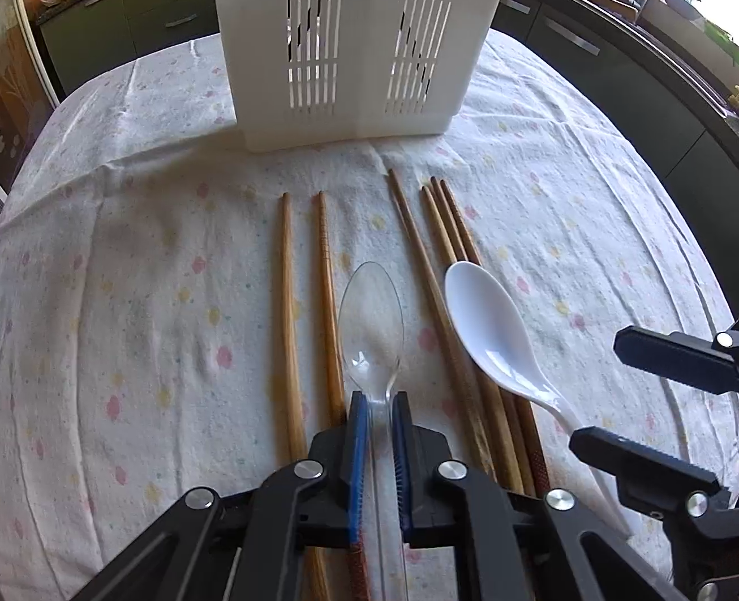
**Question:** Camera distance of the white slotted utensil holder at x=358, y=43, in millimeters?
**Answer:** The camera is 136mm from the white slotted utensil holder at x=358, y=43.

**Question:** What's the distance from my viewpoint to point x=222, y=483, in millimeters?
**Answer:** Its depth is about 112mm.

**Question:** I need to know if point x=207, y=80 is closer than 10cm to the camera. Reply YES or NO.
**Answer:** NO

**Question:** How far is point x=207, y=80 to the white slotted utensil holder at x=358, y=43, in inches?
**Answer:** It's about 7in.

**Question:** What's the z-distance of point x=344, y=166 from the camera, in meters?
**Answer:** Roughly 0.19m from the viewpoint.

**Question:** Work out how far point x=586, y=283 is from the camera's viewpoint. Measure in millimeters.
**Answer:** Close to 169mm.

